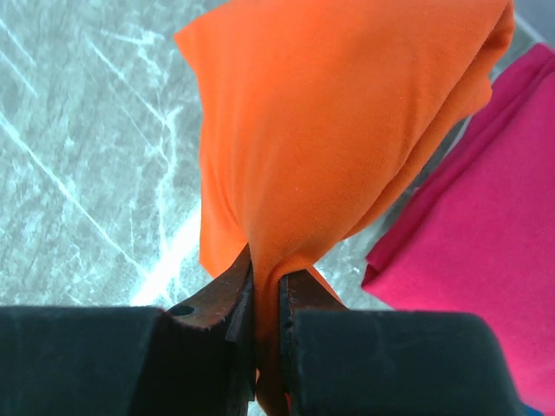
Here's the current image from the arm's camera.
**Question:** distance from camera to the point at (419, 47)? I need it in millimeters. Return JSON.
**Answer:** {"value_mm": 138}

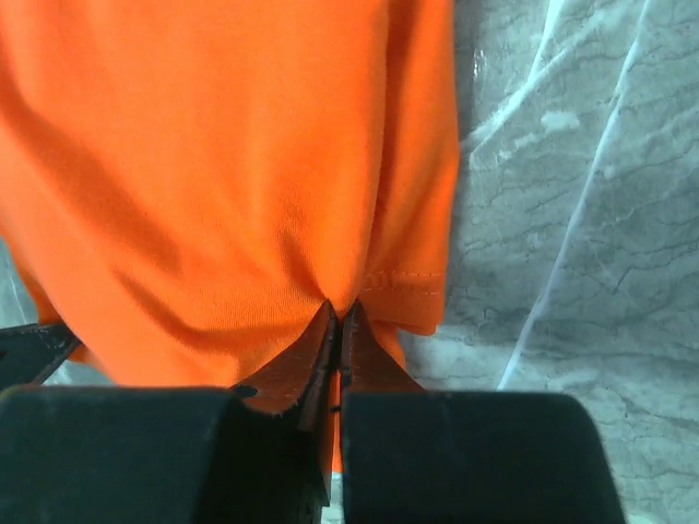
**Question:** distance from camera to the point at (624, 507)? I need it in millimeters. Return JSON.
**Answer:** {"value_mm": 148}

